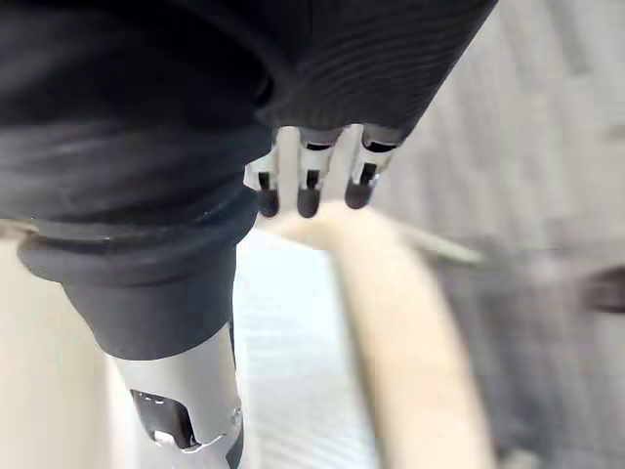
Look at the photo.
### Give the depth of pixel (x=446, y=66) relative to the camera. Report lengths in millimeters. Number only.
64

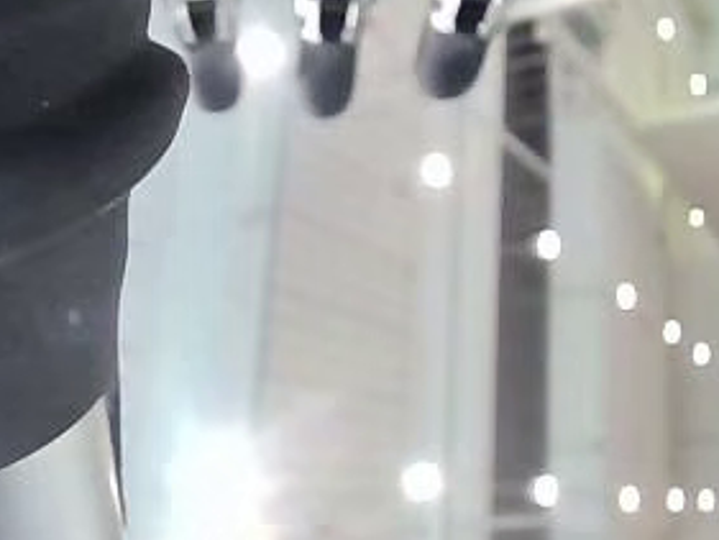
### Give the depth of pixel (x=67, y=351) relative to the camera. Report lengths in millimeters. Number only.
87

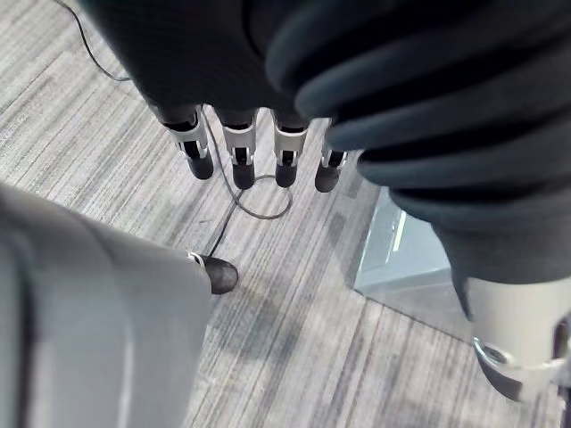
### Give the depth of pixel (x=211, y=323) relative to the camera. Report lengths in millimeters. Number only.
490

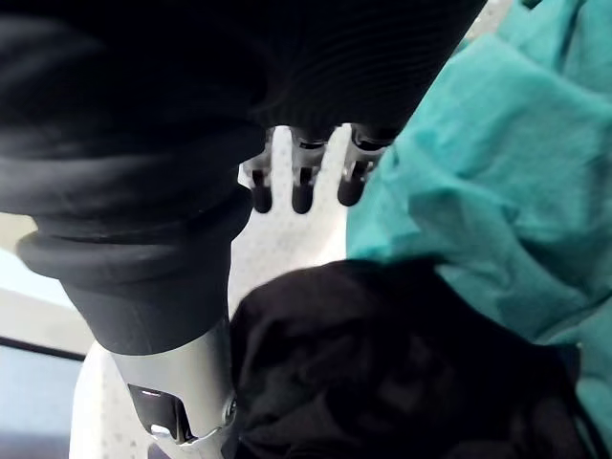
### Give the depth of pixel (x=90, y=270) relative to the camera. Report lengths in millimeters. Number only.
54

